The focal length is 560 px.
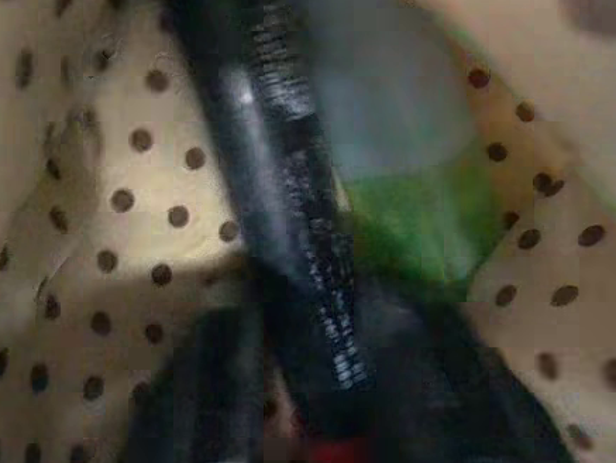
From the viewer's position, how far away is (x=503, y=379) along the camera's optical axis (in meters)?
0.071

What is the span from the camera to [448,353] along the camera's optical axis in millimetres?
74

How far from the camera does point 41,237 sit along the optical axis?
88mm

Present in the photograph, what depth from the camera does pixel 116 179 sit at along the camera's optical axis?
0.307 feet

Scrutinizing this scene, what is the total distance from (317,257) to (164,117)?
0.036 metres

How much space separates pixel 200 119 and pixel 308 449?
2.41 inches

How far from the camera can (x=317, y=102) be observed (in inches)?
3.55

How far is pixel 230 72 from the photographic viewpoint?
0.272 ft

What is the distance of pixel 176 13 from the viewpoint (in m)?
0.084

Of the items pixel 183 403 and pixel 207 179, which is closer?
pixel 183 403

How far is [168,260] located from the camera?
3.91 inches

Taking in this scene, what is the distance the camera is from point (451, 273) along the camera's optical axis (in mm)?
101

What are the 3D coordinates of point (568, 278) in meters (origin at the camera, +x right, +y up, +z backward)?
(0.044, -0.008, -0.098)

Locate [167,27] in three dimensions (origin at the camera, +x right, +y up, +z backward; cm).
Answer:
(-2.3, 3.4, -9.0)

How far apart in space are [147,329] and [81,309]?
0.012 m

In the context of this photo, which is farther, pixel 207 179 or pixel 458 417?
pixel 207 179

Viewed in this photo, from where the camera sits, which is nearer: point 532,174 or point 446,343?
point 446,343

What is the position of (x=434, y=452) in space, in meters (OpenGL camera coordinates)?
(0.014, -0.024, -0.063)

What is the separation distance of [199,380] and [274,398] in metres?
0.030

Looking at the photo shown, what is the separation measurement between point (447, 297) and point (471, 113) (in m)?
0.033

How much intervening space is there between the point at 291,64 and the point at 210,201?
3.0 centimetres
